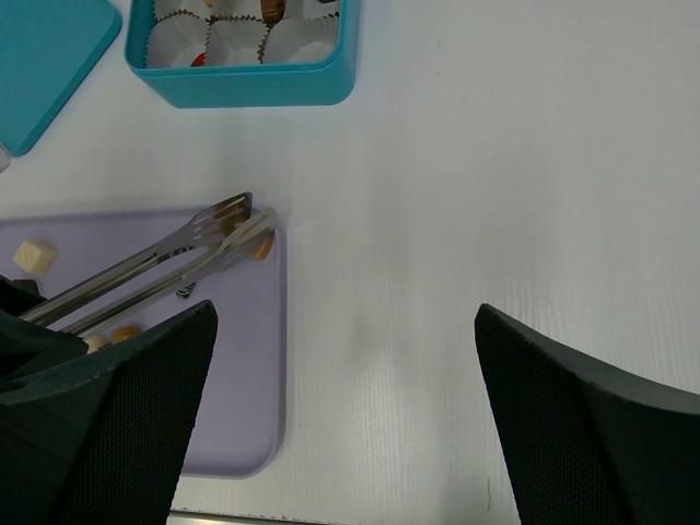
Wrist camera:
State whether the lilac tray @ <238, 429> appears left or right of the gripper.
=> left
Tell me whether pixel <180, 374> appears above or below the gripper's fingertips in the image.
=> Below
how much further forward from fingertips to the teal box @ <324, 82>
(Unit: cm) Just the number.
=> 24.3
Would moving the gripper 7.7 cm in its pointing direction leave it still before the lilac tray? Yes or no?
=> No
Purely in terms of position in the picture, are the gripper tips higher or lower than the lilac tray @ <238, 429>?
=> Higher
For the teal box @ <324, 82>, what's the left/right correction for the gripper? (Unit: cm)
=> 2.0 to the left
